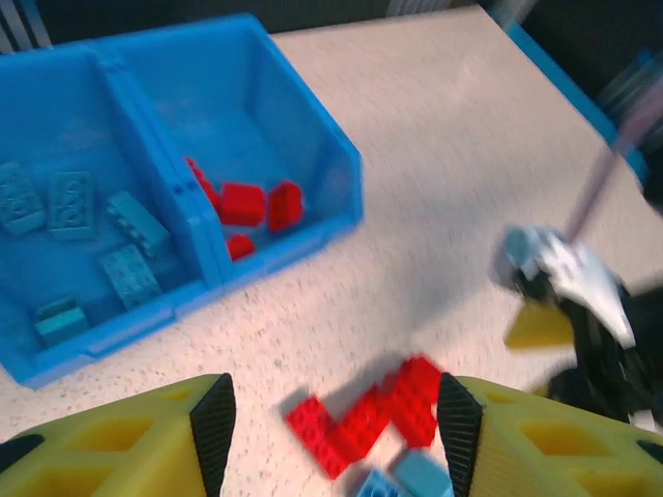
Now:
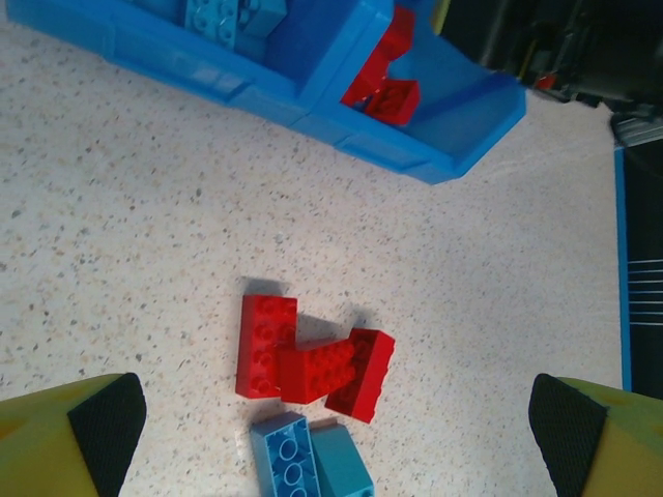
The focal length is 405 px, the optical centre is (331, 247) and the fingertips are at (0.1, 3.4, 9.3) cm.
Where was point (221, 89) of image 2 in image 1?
[164, 319]
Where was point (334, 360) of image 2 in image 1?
[365, 416]
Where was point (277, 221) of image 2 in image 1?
[268, 351]
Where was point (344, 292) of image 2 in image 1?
[349, 354]
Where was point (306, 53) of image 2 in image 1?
[193, 258]
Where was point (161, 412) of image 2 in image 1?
out of view
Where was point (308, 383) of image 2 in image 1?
[356, 443]
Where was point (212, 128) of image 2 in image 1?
[185, 333]
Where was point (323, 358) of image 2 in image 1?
[357, 419]
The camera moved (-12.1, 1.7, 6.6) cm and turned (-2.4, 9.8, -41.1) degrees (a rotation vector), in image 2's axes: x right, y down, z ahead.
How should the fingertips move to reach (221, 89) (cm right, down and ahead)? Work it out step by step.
Same point in image 1: (164, 319)
Lens distortion: small
Without the rotation = (164, 319) rotated by (2.4, -9.8, 41.1) degrees = (81, 144)
Disparity in x = 81 - 221 = -140 px
Pixels from centre = 81 - 331 = -250 px
Depth = (focal length × move right - pixels from centre × move ahead) / disparity = (405 × (-12.1) - (-250) × 6.6) / (-140) = (-4900.5 - (-1650)) / (-140) = -3250.5 / (-140) = 23.2 cm
Right of the camera ≈ -6.4 cm
Down from the camera ≈ -9.2 cm
From the fingertips = (right, down, depth) - fingertips = (-6.4, -9.2, 23.2) - (0.1, 3.4, 9.3) = (-6.5, -12.6, 13.9) cm
If I closed now, would that point be between the fingertips? no
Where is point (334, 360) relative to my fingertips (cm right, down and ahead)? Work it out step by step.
Same point in image 1: (365, 416)
Lens distortion: small
Without the rotation = (365, 416) rotated by (2.4, -9.8, 41.1) degrees = (186, 358)
Disparity in x = 186 - 334 = -148 px
Pixels from centre = 186 - 331 = -145 px
Depth = (focal length × move right - pixels from centre × move ahead) / disparity = (405 × (-12.1) - (-145) × 6.6) / (-148) = (-4900.5 - (-957)) / (-148) = -3943.5 / (-148) = 26.6 cm
Right of the camera = (x - centre x) × depth / focal length = (334 - 331) × 26.6 / 405 = 0.2 cm
Down from the camera = (y - centre y) × depth / focal length = (360 - 247) × 26.6 / 405 = 7.4 cm
From the fingertips = (right, down, depth) - fingertips = (0.2, 7.4, 26.6) - (0.1, 3.4, 9.3) = (0.1, 4.0, 17.3) cm
If I closed now, would that point be between the fingertips? no
